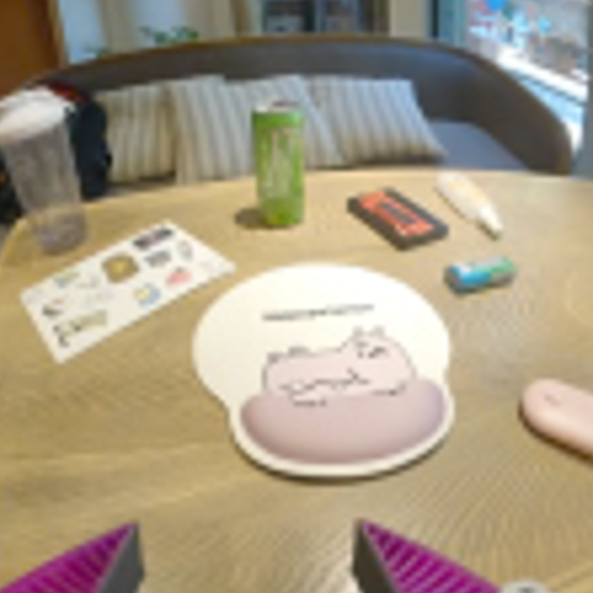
In this image, the depth of the round wooden table @ [440, 504] is roughly 29.0 centimetres.
Along the camera's viewing axis, the sofa @ [200, 120] is 123.4 centimetres out.
The distance of the pink mouse @ [574, 419] from the round wooden table @ [440, 504] is about 14.1 centimetres.
From the lens, the green bottle @ [280, 168] is about 52.6 centimetres away.
Looking at the pink mouse @ [574, 419] and the dark red book @ [398, 221], the camera sits closer to the pink mouse.
Looking at pixel [430, 515] and the printed sheet @ [120, 285], the one further back is the printed sheet @ [120, 285].
From where the picture was taken, pixel [125, 317] is about 44.7 centimetres away.
